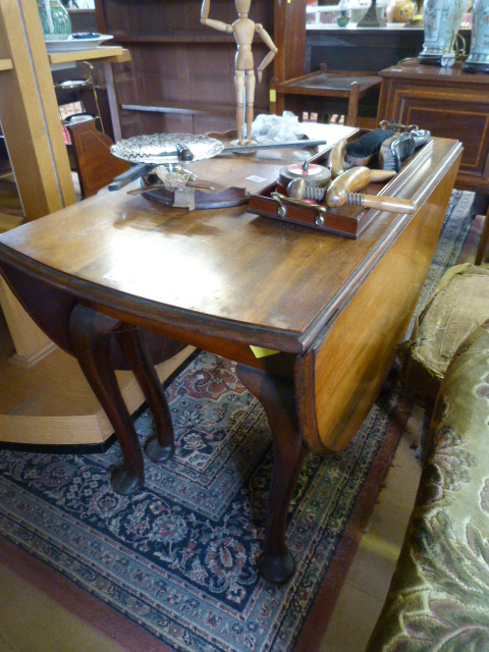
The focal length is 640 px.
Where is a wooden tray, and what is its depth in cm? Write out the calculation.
Pixel: (337, 215)
Opposite edges: (250, 211), (429, 154)
Size in the image = √((429 − 250)² + (211 − 154)²) = 188 px
Real size ≈ 37.0 cm
Distance from the camera = focal length × real size / size in the image = 640 × 37.0 / 188 = 126.0 cm
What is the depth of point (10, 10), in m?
1.447
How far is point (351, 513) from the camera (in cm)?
158.1
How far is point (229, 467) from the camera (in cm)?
171.1
